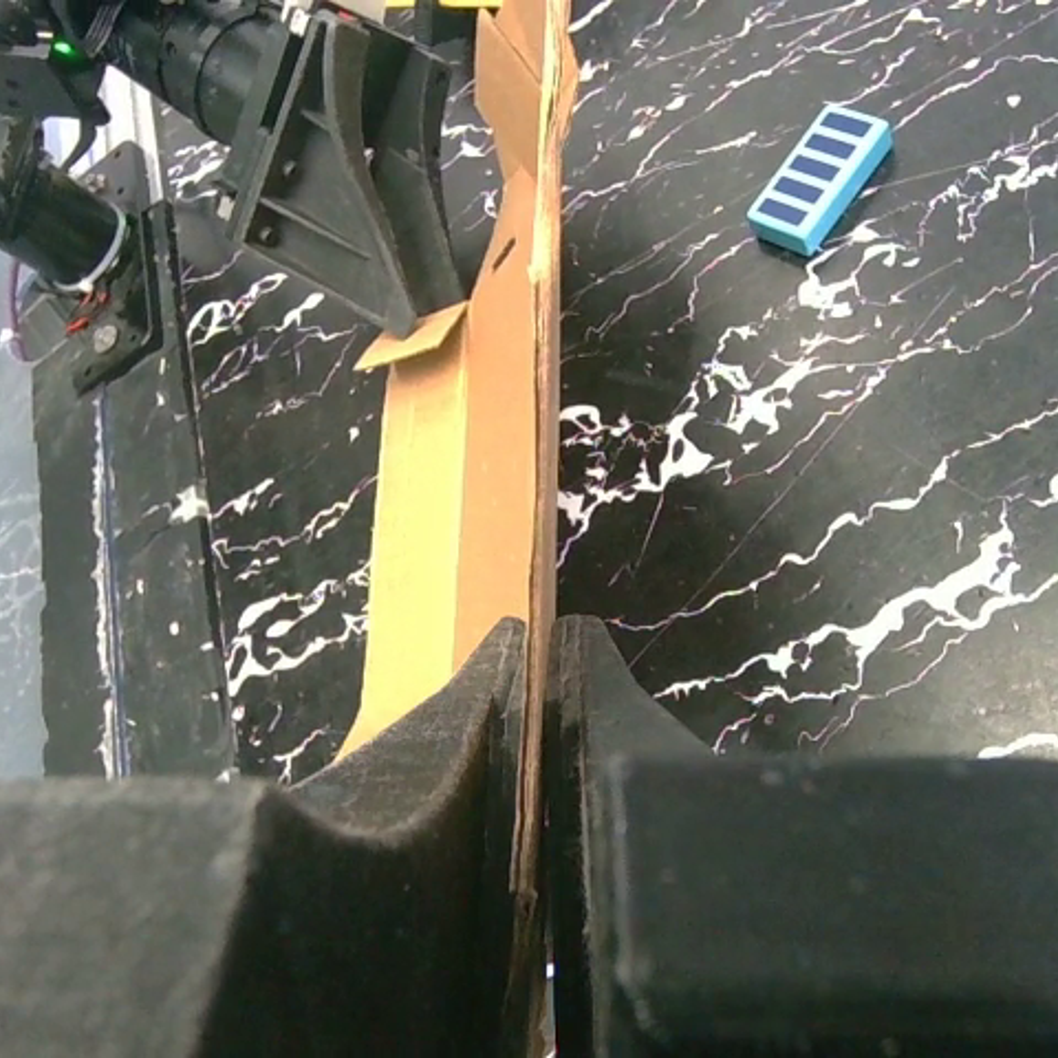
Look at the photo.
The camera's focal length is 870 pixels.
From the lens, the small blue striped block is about 339 millimetres away.
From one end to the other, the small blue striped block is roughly 61 millimetres.
